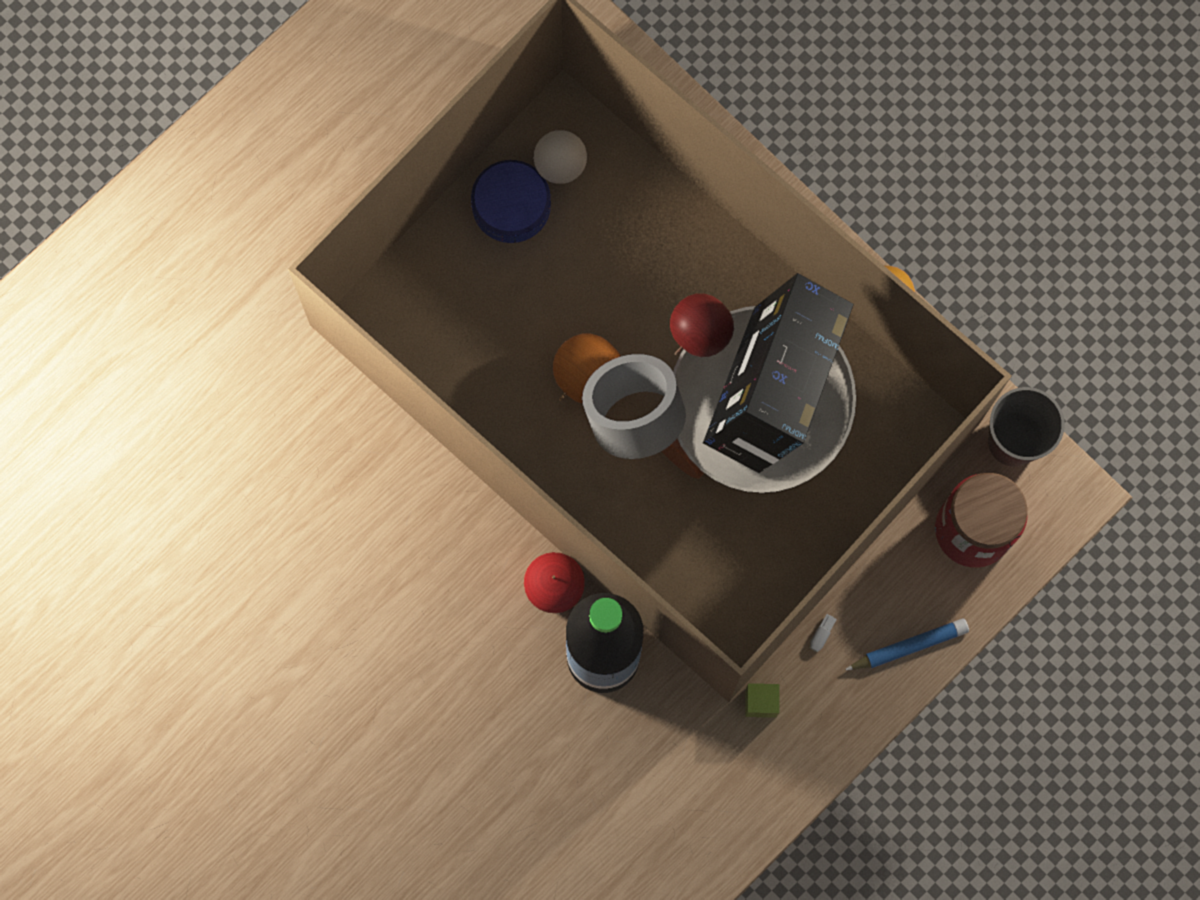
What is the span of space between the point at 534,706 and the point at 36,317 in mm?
678

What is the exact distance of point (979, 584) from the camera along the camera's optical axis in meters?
2.776

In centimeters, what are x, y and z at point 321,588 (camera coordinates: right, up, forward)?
(-29.2, -14.5, 277.0)

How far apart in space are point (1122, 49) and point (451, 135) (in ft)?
4.128

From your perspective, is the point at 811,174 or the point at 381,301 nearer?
the point at 381,301

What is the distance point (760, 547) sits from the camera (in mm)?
2779

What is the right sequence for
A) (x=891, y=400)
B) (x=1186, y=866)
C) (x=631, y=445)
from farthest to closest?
(x=1186, y=866) > (x=891, y=400) > (x=631, y=445)

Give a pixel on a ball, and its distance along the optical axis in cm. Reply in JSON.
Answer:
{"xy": [560, 157], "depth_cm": 279.3}

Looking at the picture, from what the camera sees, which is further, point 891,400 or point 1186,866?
point 1186,866

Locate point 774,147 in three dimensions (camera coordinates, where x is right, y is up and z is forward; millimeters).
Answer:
(236, 409, 3576)

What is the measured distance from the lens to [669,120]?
274.6 cm

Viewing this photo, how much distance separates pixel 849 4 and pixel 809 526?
109.0 centimetres

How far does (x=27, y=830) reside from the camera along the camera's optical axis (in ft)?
8.908

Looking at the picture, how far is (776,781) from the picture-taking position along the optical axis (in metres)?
2.731

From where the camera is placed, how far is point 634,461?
2.798 metres

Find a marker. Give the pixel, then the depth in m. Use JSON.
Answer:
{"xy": [912, 645], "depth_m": 2.746}

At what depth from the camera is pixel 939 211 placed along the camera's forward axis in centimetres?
355.8

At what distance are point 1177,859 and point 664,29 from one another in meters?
1.296

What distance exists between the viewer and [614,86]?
2.796 metres
